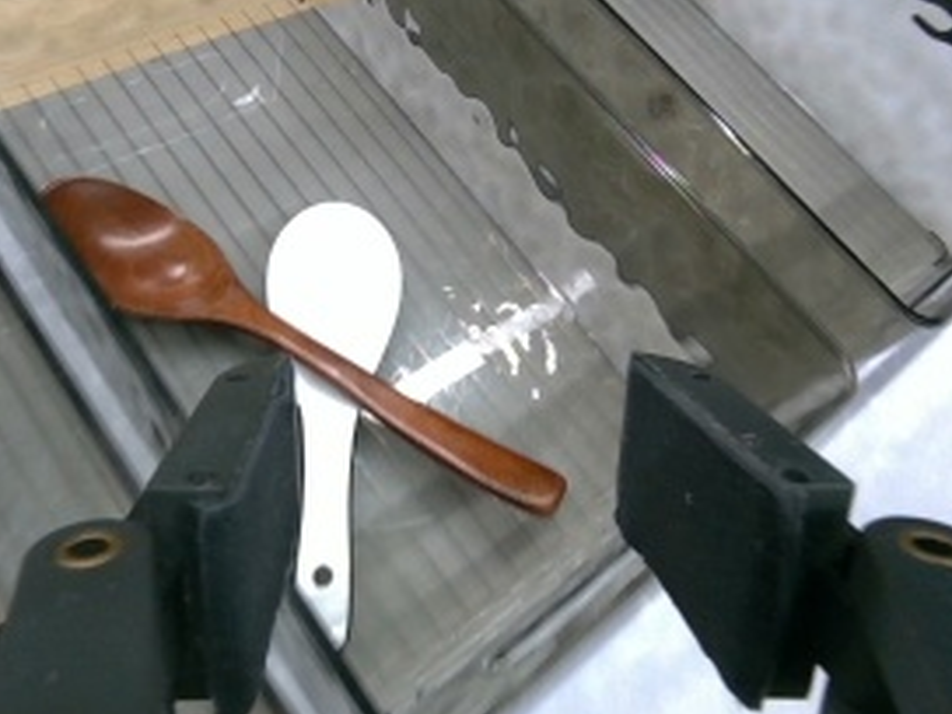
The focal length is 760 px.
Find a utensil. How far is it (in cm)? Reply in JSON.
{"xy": [334, 274], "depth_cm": 24.3}
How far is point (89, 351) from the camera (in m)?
0.230
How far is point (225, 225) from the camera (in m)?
0.262
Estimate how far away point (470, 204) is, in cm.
28.9
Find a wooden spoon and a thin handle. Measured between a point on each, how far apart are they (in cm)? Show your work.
Wooden spoon: at (159, 264), depth ≈ 22.7 cm
Thin handle: at (495, 467), depth ≈ 21.9 cm
Difference across the image ≈ 11.6 cm
Depth difference = 22.7 - 21.9 = 0.8 cm
Distance = √(difference across the image² + depth difference²) = √(11.6² + 0.8²) = 11.6 cm
